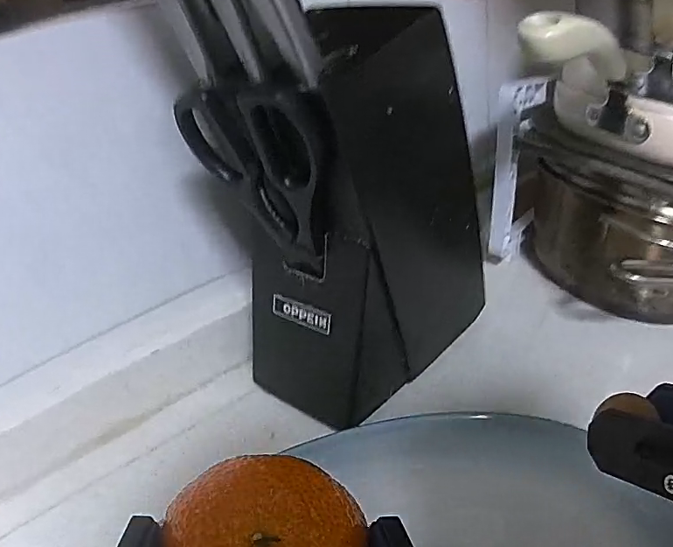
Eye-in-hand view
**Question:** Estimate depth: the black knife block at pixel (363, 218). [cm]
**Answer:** 25.0

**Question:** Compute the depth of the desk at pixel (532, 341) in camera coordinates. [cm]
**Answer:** 38.9

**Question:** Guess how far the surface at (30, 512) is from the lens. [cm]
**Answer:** 25.0

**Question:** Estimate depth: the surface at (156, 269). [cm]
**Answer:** 31.4

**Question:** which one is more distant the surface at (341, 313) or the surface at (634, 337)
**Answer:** surface at (634, 337)

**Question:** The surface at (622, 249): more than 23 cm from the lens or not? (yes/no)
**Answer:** Yes.

